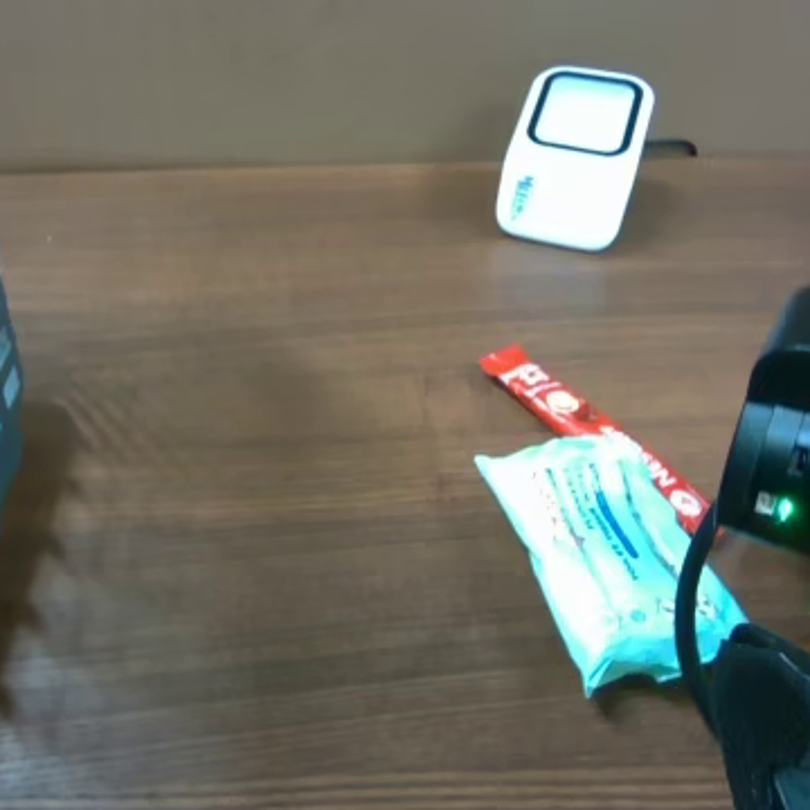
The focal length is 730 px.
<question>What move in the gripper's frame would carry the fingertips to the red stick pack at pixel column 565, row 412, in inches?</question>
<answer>right: 4.4 in, down: 4.1 in, forward: 11.1 in</answer>
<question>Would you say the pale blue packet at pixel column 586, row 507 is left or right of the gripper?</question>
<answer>right</answer>
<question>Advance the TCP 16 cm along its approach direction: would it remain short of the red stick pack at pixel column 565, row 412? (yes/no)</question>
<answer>yes</answer>
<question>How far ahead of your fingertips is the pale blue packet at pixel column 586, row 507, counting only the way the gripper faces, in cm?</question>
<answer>about 20.7 cm</answer>
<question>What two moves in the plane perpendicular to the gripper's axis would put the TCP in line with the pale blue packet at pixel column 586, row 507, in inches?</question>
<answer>right: 4.1 in, down: 4.5 in</answer>
